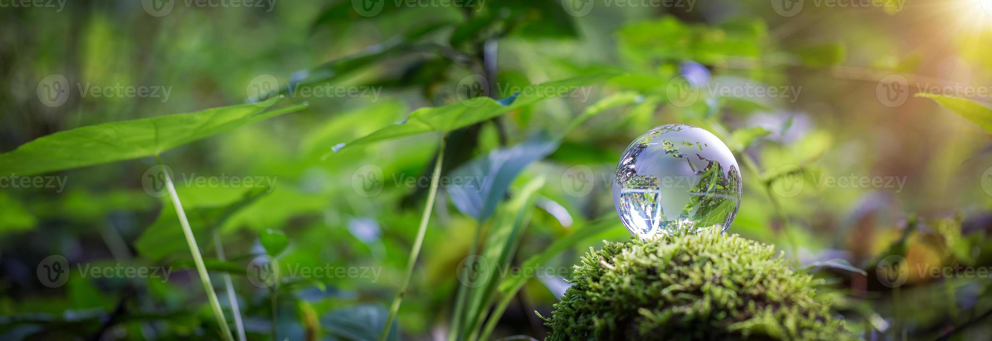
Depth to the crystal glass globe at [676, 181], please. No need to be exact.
24 cm

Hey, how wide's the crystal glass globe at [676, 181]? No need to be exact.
6 cm

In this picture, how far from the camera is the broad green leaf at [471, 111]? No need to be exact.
30 cm

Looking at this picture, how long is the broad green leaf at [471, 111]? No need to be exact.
15 cm

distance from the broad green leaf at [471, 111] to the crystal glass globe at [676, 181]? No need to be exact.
11 cm

